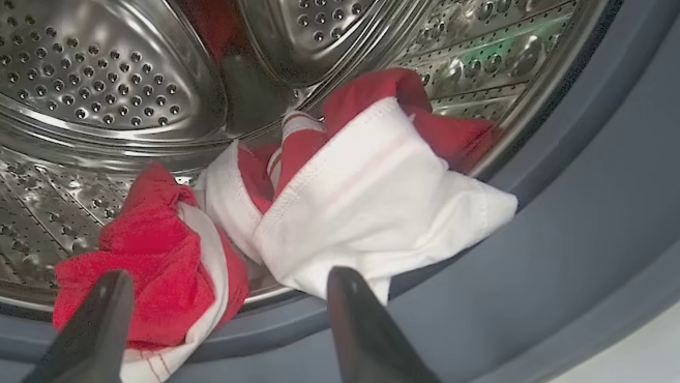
Given point 679,275 and point 442,319, the farther one from the lens is point 442,319.
In the depth comparison of point 389,251 and point 256,304, the closer one is point 389,251.
The image puts point 522,215 at a depth of 19.8 cm.
A straight line from point 522,215 to point 256,304 would be 12.2 cm long.
The camera is separated from point 449,320 by 21.1 cm.
In camera coordinates, point 266,292 has a depth of 24.0 cm.
